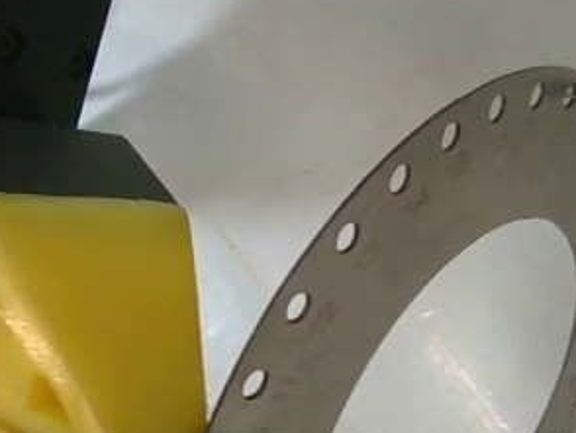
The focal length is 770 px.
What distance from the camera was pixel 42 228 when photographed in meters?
0.092

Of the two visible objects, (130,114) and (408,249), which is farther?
(130,114)

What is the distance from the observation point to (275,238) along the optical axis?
0.326 metres

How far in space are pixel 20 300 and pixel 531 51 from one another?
0.709ft

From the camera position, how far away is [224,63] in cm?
36.9

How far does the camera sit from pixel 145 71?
16.12 inches

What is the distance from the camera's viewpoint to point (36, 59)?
0.146 m

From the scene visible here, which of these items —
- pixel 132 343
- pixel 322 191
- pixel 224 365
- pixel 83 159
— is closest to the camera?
pixel 132 343

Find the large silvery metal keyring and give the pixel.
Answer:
(508, 140)

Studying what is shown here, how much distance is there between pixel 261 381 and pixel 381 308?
0.073 feet

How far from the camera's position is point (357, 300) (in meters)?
0.107

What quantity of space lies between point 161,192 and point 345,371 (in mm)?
37

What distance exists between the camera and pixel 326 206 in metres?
0.310

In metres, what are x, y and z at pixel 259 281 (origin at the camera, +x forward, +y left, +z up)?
(0.328, 0.012, -0.028)

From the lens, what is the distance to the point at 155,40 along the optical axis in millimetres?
409

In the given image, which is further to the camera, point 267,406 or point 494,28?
point 494,28

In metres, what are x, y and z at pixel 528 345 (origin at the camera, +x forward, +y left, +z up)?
(0.241, -0.078, -0.042)

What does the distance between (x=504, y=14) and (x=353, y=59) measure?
6.6cm
